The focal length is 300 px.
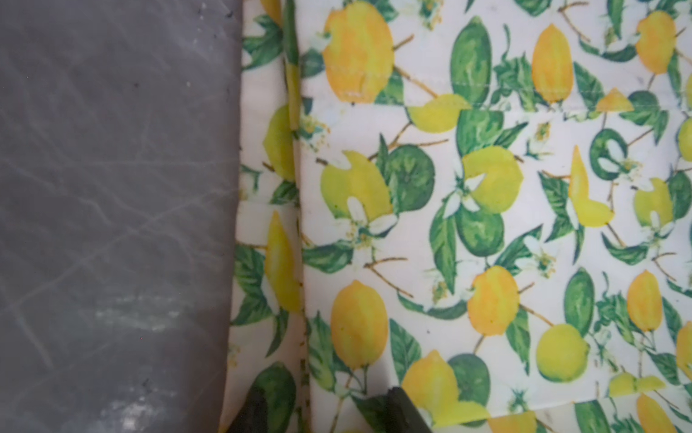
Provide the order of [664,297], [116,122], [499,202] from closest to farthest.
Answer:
[116,122] → [499,202] → [664,297]

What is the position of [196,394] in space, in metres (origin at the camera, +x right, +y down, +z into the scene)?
(-0.046, 0.051, 0.089)

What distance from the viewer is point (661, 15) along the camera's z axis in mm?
130

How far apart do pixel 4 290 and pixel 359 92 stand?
0.110 meters

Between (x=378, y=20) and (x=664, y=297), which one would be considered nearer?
(x=378, y=20)

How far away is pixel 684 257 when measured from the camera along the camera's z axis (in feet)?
0.453

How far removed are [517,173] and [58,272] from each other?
0.147 m

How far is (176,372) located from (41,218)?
0.054m

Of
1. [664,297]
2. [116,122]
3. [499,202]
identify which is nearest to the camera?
[116,122]

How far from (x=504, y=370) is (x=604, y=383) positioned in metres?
0.048

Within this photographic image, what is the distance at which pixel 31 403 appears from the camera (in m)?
0.076

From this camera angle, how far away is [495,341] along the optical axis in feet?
0.361

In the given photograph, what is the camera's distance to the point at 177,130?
0.087 metres

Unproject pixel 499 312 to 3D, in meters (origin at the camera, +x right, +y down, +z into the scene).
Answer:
(0.055, 0.033, 0.111)

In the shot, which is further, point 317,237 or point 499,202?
point 499,202

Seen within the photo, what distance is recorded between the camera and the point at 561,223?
0.393ft

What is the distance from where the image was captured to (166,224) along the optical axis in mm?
86

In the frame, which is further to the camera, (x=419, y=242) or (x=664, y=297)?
(x=664, y=297)

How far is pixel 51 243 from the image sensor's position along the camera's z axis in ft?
0.256

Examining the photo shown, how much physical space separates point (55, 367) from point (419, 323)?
107 millimetres

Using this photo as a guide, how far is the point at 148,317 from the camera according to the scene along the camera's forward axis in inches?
3.35

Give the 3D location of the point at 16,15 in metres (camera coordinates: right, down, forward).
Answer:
(-0.085, -0.048, 0.076)
